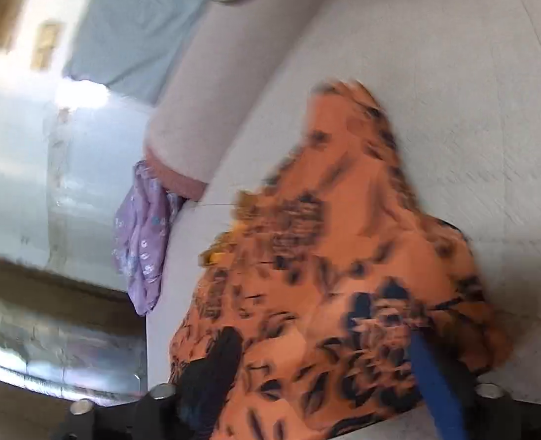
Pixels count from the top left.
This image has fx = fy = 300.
Depth reading at the surface at column 77, row 361? A rough figure will do. Tell me briefly.
The depth is 116 centimeters.
How far back from the lens is the surface at column 333, row 56? A rough figure will do. Tell me briefly.
About 32 centimeters from the camera.
Camera-wise, the surface at column 528, row 79 or the surface at column 64, row 201, which is closer? Tell me briefly.
Looks like the surface at column 528, row 79.
Give me the depth of the surface at column 416, row 170. A rough figure will do. Tell me briefly.
Roughly 16 centimeters from the viewpoint.
What's the depth of the surface at column 463, row 266 in this frame? A rough figure will do. Tell me briefly.
I'd say 11 centimeters.
